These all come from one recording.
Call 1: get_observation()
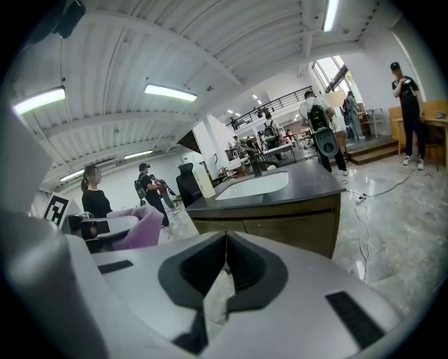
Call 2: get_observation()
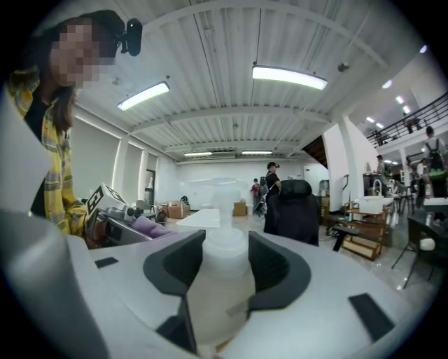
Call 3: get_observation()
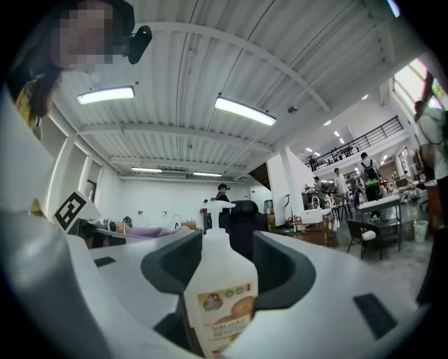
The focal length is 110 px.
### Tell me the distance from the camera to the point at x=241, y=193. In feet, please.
18.1 ft

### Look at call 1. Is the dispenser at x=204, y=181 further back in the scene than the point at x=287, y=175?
yep

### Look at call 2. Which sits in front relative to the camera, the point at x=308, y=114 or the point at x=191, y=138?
the point at x=308, y=114

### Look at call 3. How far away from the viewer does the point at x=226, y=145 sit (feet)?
10.5 ft

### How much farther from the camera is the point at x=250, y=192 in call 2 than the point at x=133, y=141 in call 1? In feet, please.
6.8 ft

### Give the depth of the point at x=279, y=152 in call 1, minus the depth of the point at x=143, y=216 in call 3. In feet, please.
-4.4 ft

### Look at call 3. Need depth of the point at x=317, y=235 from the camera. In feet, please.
4.9 ft

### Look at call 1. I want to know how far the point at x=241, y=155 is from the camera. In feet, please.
12.9 ft

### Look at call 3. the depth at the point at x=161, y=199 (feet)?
14.0 ft

